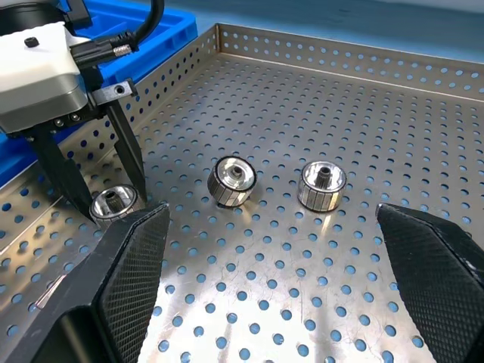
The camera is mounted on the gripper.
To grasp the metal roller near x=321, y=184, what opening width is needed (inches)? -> About 1.3 inches.
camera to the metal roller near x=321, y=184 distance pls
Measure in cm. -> The camera is 22.9 centimeters from the metal roller near x=321, y=184.
